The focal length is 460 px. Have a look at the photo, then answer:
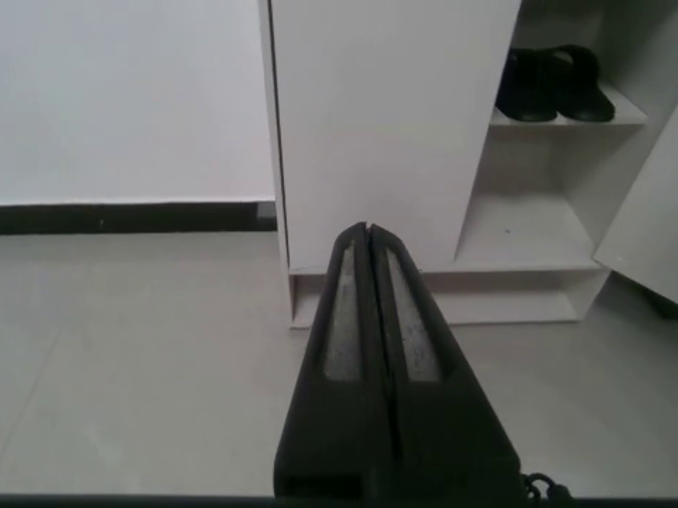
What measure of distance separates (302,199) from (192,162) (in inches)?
13.85

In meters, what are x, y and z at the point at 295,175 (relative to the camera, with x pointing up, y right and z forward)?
(0.090, -0.050, 0.533)

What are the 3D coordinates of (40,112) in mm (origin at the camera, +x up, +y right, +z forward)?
(230, -483, 740)

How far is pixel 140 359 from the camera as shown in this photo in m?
0.70

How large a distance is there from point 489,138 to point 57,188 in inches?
31.04

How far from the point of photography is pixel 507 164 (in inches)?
33.44

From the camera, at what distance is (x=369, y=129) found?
503 millimetres

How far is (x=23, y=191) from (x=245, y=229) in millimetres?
405

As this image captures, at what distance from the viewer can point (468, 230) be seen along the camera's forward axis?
724mm

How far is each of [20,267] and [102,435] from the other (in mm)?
405

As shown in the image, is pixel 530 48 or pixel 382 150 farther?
pixel 530 48

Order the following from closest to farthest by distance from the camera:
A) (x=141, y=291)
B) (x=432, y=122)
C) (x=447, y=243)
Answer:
(x=432, y=122) → (x=447, y=243) → (x=141, y=291)

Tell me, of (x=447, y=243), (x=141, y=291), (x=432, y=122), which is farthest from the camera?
(x=141, y=291)

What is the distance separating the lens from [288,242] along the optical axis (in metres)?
0.60

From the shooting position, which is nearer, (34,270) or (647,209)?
(647,209)

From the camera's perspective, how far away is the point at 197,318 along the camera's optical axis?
757 millimetres

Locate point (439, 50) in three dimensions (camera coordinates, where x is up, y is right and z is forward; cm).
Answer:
(19.9, 9.8, 45.5)

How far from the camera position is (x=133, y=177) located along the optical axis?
0.83 meters

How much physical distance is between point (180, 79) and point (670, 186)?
691mm

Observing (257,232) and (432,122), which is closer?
(432,122)

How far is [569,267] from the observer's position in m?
0.68

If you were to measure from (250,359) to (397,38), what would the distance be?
0.49 metres

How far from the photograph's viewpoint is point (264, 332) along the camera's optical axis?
742mm
